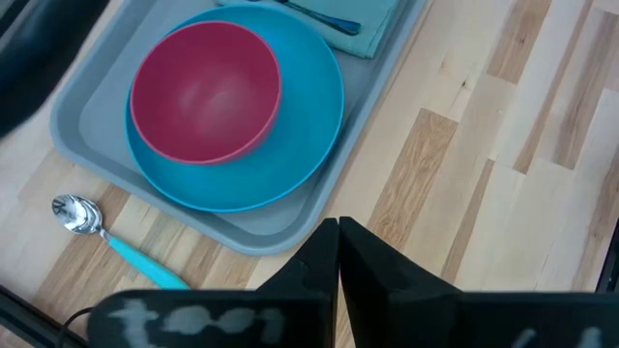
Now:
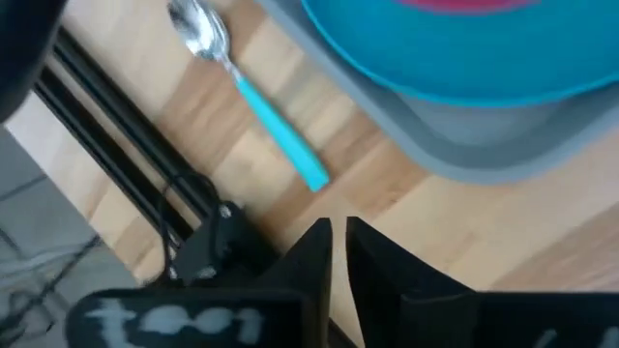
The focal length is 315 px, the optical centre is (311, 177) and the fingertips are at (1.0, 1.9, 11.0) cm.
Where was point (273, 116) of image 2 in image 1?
[142, 259]
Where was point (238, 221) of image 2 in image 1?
out of view
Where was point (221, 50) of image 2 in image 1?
[95, 224]
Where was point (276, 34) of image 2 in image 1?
[138, 204]
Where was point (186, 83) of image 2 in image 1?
[66, 256]
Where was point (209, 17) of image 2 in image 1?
[83, 204]
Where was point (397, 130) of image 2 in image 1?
[226, 238]
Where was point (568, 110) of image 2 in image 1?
[314, 188]
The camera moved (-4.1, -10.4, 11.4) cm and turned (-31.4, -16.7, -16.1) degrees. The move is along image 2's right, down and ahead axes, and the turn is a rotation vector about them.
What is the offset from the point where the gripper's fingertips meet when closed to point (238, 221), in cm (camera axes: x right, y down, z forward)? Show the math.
Same point in image 1: out of view, so can't triangulate
Estimated depth ≈ 28.6 cm
Right of the camera = (x - centre x) × depth / focal length = (238 - 311) × 28.6 / 315 = -6.6 cm
Down from the camera = (y - centre y) × depth / focal length = (221 - 177) × 28.6 / 315 = 4.0 cm
From the fingertips = (right, down, depth) - fingertips = (-6.6, 4.0, 28.6) - (1.0, 1.9, 11.0) = (-7.6, 2.1, 17.6) cm
Between the fingers? no
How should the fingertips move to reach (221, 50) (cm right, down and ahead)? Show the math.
Same point in image 1: (95, 224)
Lens distortion: small
Corrected for the turn = (95, 224) rotated by (31.4, 16.7, 16.1) degrees = (215, 1)
Shift in y = 1 - 50 = -49 px
Pixels from centre = 1 - 177 = -176 px
Depth = (focal length × move down - pixels from centre × move ahead) / shift = (315 × (-10.4) - (-176) × 11.4) / (-49) = (-3276 - (-2006.4)) / (-49) = -1269.6 / (-49) = 25.9 cm
Right of the camera = (x - centre x) × depth / focal length = (221 - 311) × 25.9 / 315 = -7.4 cm
Down from the camera = (y - centre y) × depth / focal length = (50 - 177) × 25.9 / 315 = -10.4 cm
From the fingertips = (right, down, depth) - fingertips = (-7.4, -10.4, 25.9) - (1.0, 1.9, 11.0) = (-8.4, -12.3, 14.9) cm
Between the fingers? no
